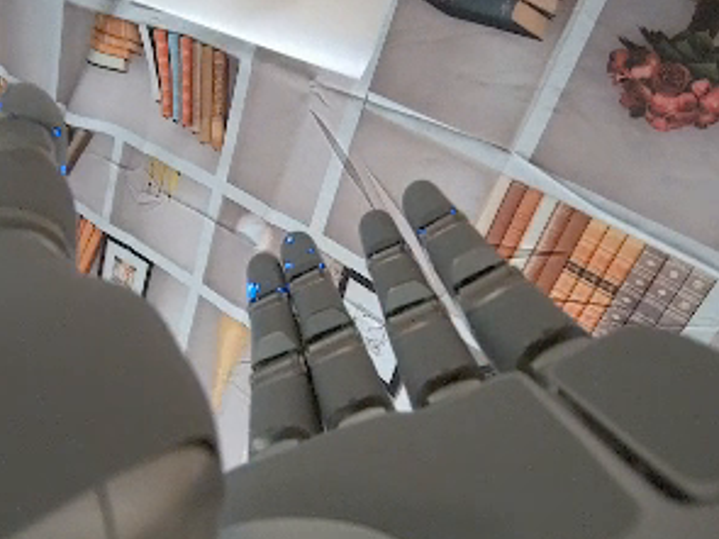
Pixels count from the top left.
- From where this photo was taken, how far away is the spot at <461, 201>? Answer in a sentence.
- The depth is 55.2cm.
- From where this photo was taken, how far away is the spot at <179, 269>? Answer in a sentence.
- The depth is 74.6cm.
- From where this photo was taken, how far away is the spot at <561, 15>? Answer in a sentence.
- The depth is 48.8cm.
- From where this photo was taken, how far away is the spot at <208, 84>? Answer in a sentence.
- The depth is 66.2cm.
- From where this photo was taken, how far away is the spot at <669, 284>? Answer in a sentence.
- The depth is 49.1cm.
- From where this photo was taken, how far away is the spot at <181, 179>? Answer in a sentence.
- The depth is 71.2cm.
- Depth of the spot at <240, 249> from the viewer? Tell me briefly.
- Looks like 68.8cm.
- Tell me how far it is between the spot at <181, 179> and the spot at <208, 84>. Answer in a sentence.
- It's about 12.4cm.
